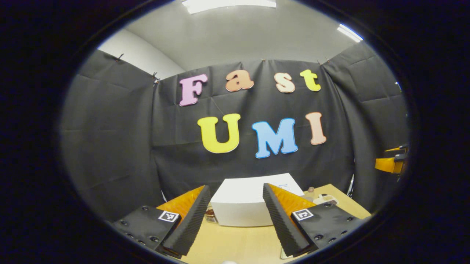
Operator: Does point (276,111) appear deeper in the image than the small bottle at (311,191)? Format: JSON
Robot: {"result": true}
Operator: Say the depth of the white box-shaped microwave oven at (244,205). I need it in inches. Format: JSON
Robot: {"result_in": 17.3}
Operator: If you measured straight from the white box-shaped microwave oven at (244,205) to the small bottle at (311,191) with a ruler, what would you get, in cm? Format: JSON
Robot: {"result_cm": 35.8}
